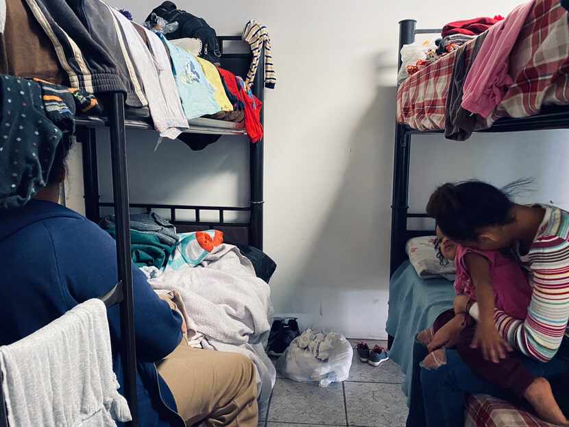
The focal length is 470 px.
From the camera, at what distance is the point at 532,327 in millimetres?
1195

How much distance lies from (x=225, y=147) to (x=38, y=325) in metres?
1.70

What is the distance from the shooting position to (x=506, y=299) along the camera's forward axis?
4.39 ft

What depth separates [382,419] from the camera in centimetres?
192

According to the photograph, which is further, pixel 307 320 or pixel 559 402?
pixel 307 320

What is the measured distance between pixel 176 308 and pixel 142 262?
388 mm

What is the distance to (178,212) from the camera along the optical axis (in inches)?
103

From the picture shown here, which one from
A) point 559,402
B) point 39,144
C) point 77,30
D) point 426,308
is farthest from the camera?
point 426,308

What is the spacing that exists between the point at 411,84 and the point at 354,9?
736 mm

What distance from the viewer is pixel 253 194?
250 cm

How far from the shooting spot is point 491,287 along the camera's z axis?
1.32 meters

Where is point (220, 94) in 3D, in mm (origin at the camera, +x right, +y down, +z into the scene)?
(-255, -473, 1868)

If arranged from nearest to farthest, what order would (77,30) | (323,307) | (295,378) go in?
(77,30) < (295,378) < (323,307)

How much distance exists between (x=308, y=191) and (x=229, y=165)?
0.46 meters

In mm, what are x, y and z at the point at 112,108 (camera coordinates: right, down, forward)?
(-352, -215, 962)

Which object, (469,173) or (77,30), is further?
(469,173)

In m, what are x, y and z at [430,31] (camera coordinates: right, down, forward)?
(0.70, -0.87, 2.24)

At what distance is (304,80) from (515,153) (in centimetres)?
115

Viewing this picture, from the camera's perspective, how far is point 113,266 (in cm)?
103

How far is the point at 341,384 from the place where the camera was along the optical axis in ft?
7.14

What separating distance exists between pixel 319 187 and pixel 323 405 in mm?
1102

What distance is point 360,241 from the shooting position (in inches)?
102

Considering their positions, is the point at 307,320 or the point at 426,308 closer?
the point at 426,308
